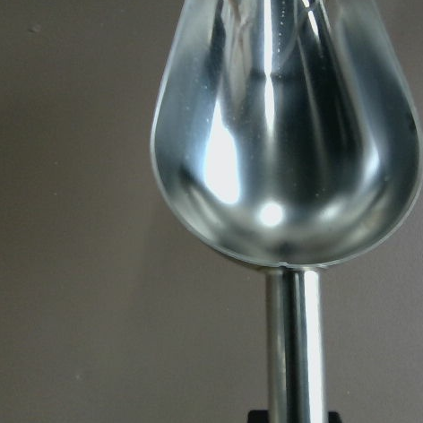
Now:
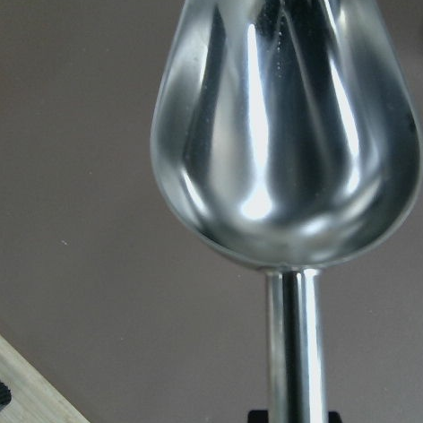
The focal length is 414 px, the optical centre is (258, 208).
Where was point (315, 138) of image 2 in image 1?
moved
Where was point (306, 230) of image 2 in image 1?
moved
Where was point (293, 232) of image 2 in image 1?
moved
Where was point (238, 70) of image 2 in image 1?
moved
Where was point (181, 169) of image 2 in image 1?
moved
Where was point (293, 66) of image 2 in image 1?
moved
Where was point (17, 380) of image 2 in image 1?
out of view
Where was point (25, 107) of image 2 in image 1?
out of view
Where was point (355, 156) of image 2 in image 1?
moved
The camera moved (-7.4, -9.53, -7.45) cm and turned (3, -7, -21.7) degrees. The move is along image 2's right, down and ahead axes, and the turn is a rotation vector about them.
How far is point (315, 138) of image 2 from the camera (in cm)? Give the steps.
In image 1: it moved, so can't triangulate
Estimated depth ≈ 14.6 cm
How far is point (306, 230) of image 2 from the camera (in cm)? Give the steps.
In image 1: it moved, so can't triangulate
Estimated depth ≈ 13.8 cm
